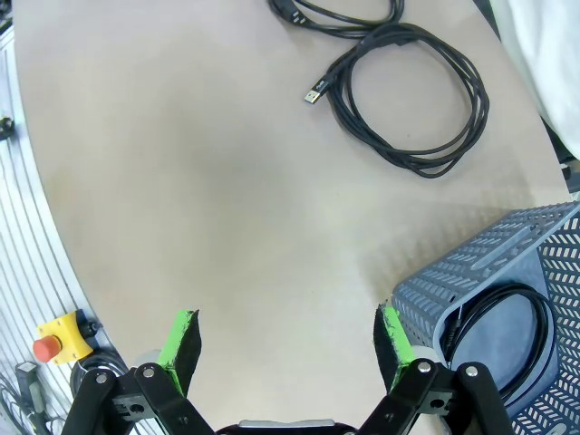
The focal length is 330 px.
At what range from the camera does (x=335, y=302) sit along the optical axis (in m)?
0.322

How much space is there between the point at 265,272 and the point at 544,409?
434 mm

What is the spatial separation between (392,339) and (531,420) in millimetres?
420

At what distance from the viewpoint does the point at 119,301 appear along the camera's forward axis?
31.7cm

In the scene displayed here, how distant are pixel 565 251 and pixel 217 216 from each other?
381mm

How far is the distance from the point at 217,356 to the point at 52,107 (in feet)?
1.167

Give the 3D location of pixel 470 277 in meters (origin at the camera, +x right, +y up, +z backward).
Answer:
(0.140, -0.041, -0.225)

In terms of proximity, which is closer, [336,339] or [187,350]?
[187,350]

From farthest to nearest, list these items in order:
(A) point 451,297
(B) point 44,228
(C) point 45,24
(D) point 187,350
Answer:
1. (B) point 44,228
2. (C) point 45,24
3. (A) point 451,297
4. (D) point 187,350

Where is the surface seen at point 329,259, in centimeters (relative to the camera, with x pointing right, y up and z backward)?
(3.9, -3.5, -32.0)

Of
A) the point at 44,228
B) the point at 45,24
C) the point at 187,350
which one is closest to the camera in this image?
the point at 187,350

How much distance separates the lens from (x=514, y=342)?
0.325m

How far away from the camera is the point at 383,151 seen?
0.309 meters

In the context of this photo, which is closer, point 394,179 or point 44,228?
point 394,179

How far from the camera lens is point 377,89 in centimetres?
31.6

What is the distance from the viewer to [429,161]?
1.009 feet

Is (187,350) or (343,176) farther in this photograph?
(343,176)

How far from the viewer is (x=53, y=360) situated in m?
0.403

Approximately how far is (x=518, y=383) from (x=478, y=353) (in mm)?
92

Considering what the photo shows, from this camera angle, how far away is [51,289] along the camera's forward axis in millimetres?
459

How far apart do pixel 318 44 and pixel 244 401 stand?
0.395 metres

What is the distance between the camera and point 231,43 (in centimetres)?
31.1

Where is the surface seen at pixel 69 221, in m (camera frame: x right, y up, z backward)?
(-0.250, 0.003, -0.313)
